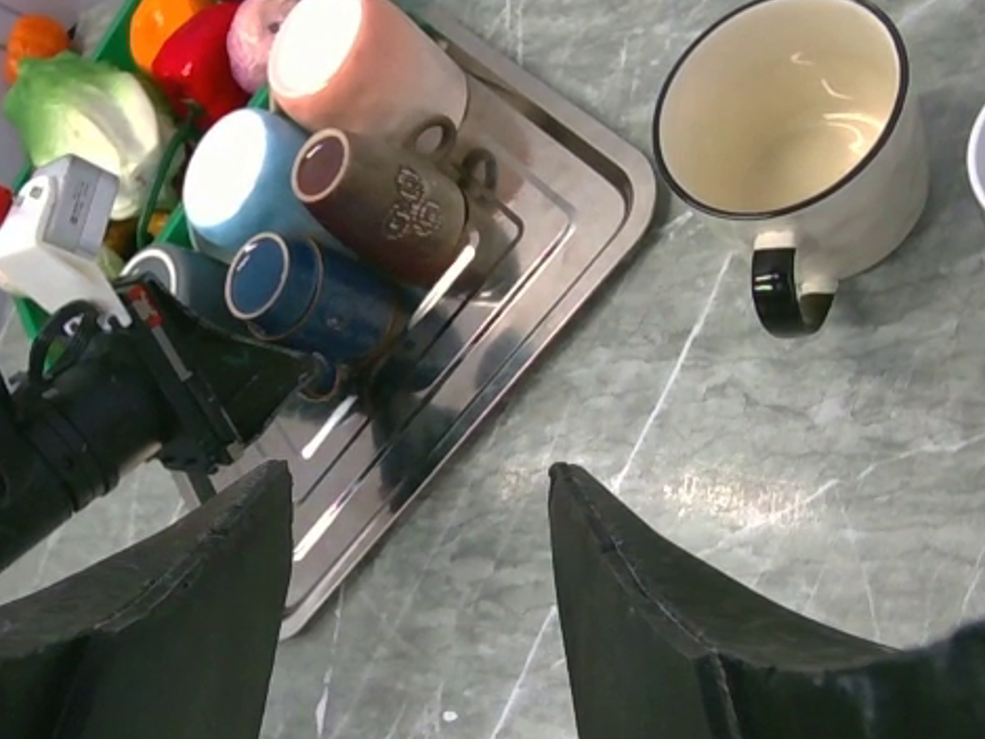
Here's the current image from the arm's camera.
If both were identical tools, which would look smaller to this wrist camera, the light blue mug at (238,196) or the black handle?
the light blue mug

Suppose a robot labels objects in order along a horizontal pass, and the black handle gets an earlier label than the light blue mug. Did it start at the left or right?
right

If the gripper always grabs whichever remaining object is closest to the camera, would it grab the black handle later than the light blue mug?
no

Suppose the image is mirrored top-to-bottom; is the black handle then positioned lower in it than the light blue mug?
no

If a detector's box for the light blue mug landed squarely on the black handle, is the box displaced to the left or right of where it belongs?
right

